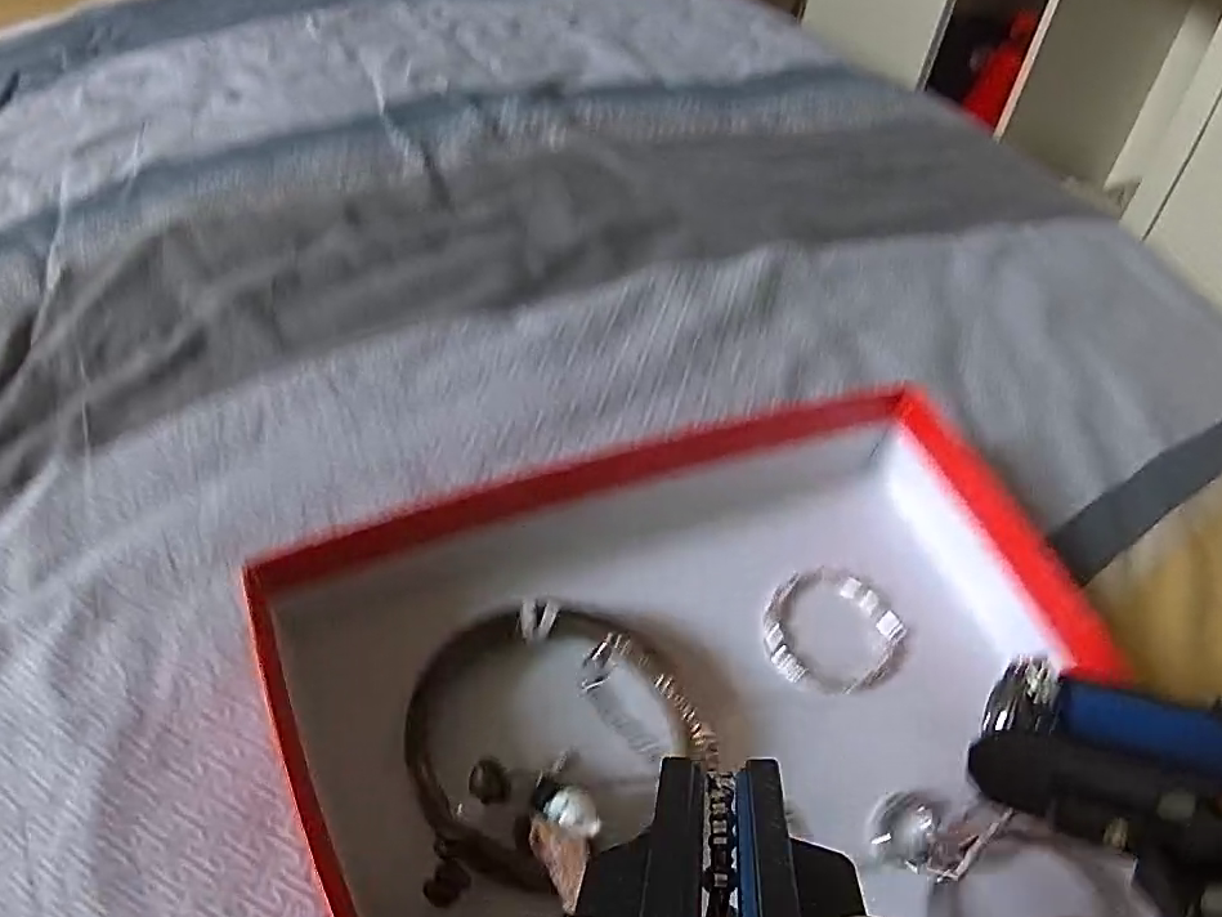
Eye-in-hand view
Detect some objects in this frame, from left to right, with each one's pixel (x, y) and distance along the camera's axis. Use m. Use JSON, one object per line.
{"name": "dark bead", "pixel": [489, 783], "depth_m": 0.175}
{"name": "silver ring", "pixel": [890, 627], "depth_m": 0.239}

